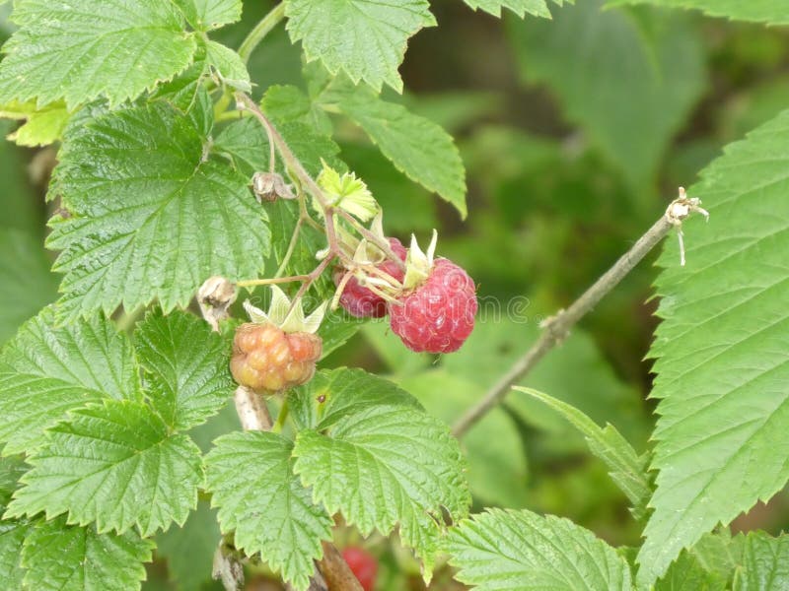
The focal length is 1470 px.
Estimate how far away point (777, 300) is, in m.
0.27
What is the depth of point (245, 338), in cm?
23.5
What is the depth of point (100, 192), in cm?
23.9
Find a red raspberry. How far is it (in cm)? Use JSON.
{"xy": [437, 310], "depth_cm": 23.5}
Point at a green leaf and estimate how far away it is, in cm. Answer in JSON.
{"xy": [150, 213], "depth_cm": 24.1}
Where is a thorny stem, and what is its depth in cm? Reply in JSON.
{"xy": [564, 324], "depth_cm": 30.6}
